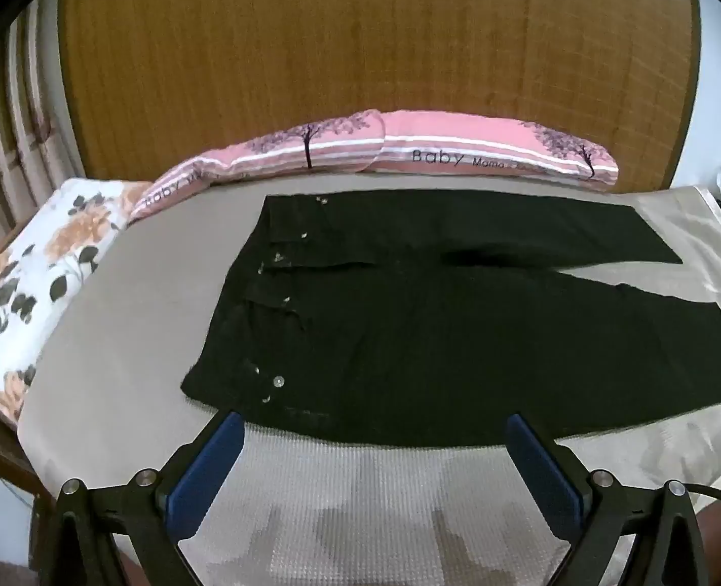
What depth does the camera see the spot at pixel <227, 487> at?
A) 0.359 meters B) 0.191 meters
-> B) 0.191 meters
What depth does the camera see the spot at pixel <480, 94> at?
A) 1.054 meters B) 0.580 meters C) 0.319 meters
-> B) 0.580 meters
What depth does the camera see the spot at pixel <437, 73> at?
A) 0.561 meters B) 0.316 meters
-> A) 0.561 meters
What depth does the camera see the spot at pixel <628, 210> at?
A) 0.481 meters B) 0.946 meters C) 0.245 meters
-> A) 0.481 meters
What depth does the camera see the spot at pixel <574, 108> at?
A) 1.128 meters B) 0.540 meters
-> B) 0.540 meters
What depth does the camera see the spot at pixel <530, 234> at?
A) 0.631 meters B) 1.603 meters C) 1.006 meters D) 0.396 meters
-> D) 0.396 meters
